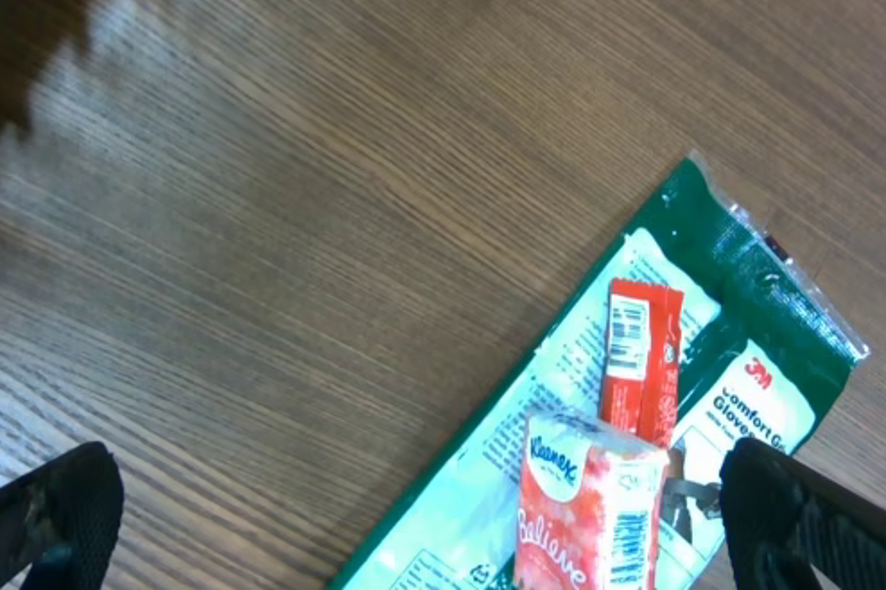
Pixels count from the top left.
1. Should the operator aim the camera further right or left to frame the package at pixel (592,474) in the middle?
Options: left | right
right
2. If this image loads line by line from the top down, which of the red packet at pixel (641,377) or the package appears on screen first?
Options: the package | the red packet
the red packet
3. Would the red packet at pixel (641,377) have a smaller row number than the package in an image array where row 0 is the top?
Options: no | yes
yes
